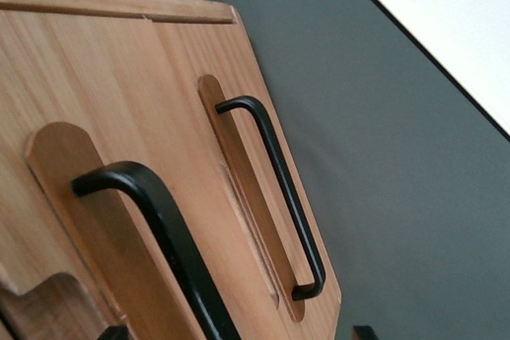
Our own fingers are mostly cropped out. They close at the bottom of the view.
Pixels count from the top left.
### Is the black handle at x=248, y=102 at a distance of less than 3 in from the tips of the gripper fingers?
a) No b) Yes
a)

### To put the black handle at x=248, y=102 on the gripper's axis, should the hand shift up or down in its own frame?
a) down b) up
b)

